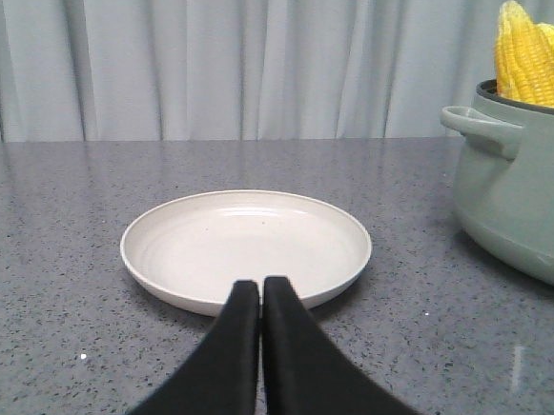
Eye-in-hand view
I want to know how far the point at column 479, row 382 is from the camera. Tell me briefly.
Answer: I'd say 27.8 centimetres.
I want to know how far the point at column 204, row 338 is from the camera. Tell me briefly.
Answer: I'd say 8.8 centimetres.
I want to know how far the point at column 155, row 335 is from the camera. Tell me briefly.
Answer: I'd say 30.6 centimetres.
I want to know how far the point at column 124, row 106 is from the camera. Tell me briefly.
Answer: I'd say 72.8 centimetres.
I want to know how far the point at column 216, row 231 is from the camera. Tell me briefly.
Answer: I'd say 42.7 centimetres.
